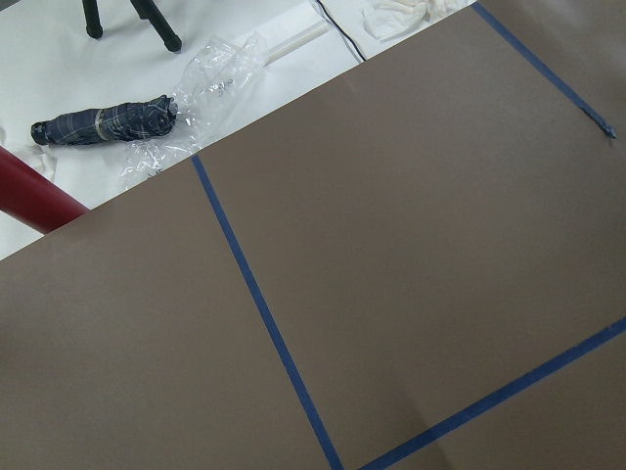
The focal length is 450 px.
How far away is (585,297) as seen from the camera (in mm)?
414

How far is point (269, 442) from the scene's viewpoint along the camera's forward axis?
417mm

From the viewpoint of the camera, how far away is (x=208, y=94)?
2.289ft

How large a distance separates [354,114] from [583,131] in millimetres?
246

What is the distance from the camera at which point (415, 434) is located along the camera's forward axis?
0.397 meters

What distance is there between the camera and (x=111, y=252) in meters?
0.532

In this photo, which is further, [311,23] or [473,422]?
[311,23]

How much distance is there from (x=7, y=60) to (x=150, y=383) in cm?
76.9

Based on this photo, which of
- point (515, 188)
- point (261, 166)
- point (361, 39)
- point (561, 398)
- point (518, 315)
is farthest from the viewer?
point (361, 39)

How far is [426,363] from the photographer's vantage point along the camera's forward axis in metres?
0.417

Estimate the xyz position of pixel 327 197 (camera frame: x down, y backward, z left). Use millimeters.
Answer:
(-45, -506, -15)

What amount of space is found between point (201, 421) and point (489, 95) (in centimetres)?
46.4

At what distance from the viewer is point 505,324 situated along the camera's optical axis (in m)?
0.418

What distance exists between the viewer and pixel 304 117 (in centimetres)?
55.4

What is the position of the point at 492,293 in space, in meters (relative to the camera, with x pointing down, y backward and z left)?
(0.053, -0.431, -0.169)

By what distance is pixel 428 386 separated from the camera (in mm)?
410

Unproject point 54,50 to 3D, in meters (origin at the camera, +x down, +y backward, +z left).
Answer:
(-0.354, -0.856, 0.490)

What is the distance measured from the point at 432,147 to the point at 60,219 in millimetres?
482

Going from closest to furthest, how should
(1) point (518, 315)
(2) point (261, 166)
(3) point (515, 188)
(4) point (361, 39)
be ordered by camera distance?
1. (1) point (518, 315)
2. (3) point (515, 188)
3. (2) point (261, 166)
4. (4) point (361, 39)

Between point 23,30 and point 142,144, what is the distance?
456 millimetres

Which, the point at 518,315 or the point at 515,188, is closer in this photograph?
the point at 518,315

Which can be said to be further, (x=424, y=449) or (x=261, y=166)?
(x=261, y=166)

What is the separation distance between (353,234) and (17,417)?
1.318 ft
